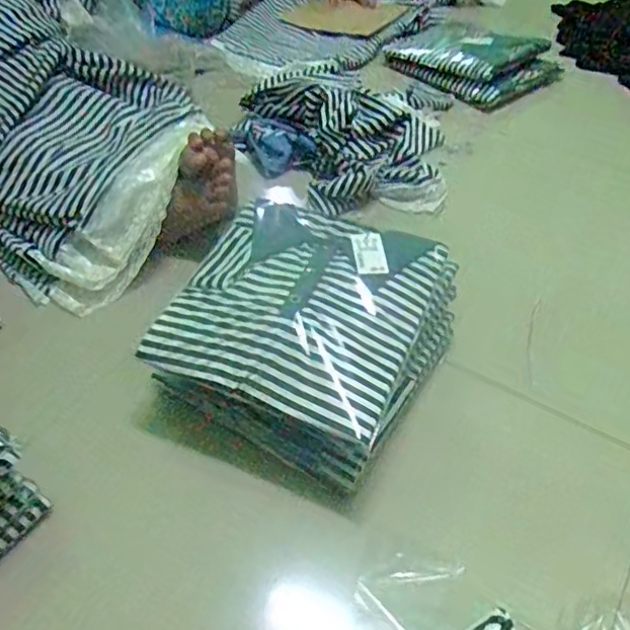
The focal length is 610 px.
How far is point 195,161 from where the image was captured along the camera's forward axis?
2.747 feet

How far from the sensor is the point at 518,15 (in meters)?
1.57

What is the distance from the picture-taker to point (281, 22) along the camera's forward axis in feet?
4.92

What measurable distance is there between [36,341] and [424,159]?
0.69 metres

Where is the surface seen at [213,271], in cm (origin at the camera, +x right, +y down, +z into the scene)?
(-11.8, -5.0, 70.5)

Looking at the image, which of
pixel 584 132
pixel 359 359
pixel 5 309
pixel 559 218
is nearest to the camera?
pixel 359 359

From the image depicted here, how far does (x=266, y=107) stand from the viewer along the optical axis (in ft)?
3.75

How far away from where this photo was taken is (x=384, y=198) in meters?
1.00

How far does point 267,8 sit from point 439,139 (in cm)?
67.1

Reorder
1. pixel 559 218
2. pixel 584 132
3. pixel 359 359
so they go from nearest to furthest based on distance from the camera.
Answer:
pixel 359 359 → pixel 559 218 → pixel 584 132

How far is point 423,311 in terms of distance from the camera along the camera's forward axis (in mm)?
671

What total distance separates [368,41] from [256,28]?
0.27m

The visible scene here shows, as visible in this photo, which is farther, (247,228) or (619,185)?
(619,185)

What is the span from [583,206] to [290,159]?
0.51 m

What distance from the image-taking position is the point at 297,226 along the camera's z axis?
73.5cm

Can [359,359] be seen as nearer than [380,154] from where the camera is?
Yes

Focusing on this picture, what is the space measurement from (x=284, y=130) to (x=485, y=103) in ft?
1.41

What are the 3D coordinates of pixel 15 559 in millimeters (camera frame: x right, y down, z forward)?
(-301, 246, 610)

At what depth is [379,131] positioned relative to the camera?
1.03 m

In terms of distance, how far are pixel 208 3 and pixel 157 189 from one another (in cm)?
82.3

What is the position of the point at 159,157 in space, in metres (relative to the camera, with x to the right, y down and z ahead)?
(-0.223, -0.226, 0.870)

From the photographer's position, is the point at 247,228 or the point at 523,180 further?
the point at 523,180

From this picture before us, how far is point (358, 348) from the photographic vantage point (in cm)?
63.6
